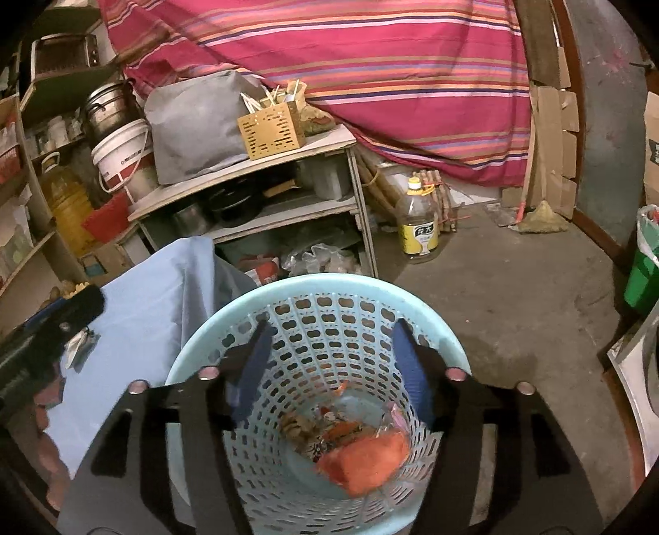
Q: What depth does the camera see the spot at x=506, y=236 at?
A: Close to 98.1 cm.
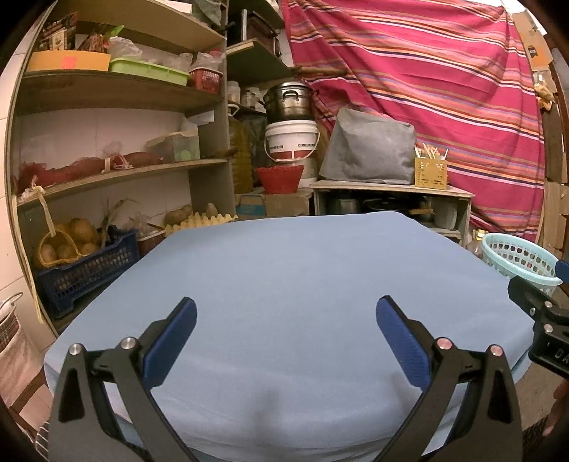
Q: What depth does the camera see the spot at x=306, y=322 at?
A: Close to 23.3 cm.
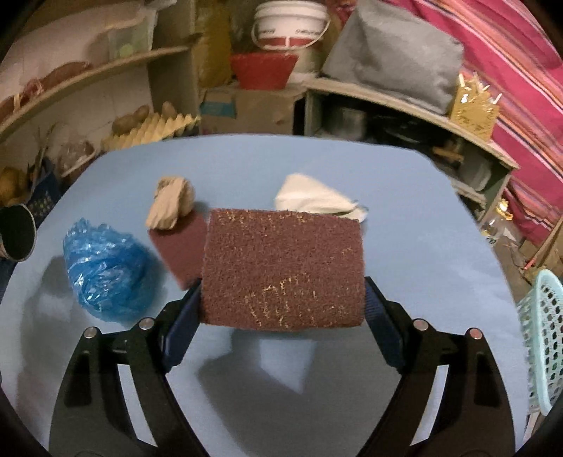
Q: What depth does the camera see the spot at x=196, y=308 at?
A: Close to 9.0 cm.
